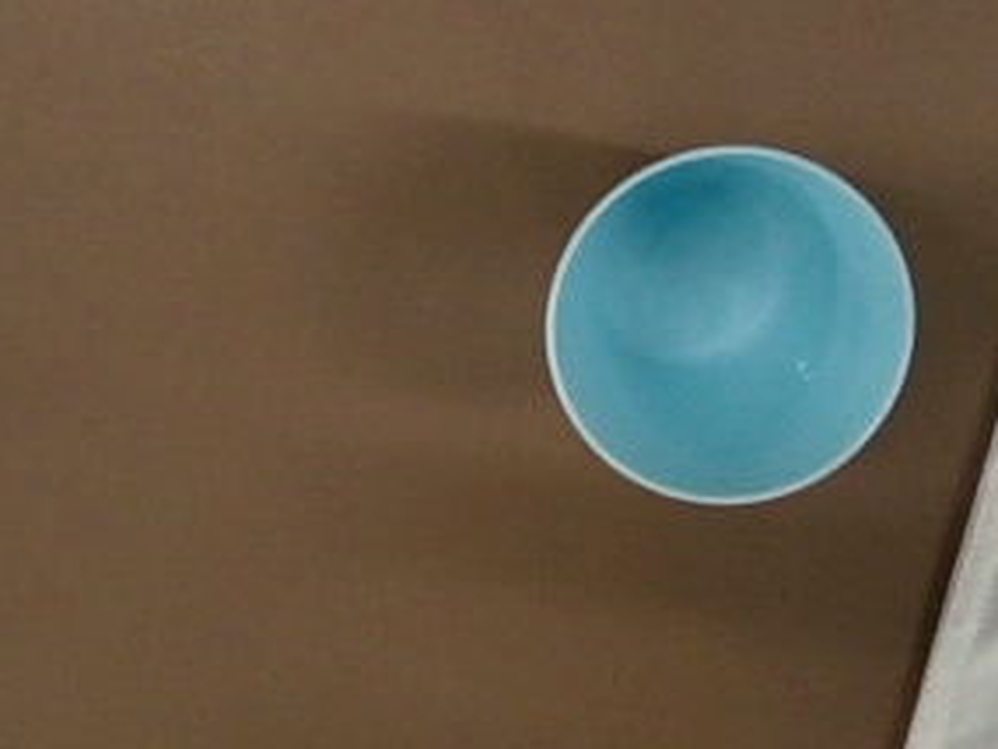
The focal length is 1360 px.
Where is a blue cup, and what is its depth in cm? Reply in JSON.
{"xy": [733, 302], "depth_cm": 36.5}
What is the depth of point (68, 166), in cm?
36.7
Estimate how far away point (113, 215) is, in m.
0.369
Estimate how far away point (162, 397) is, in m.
0.380
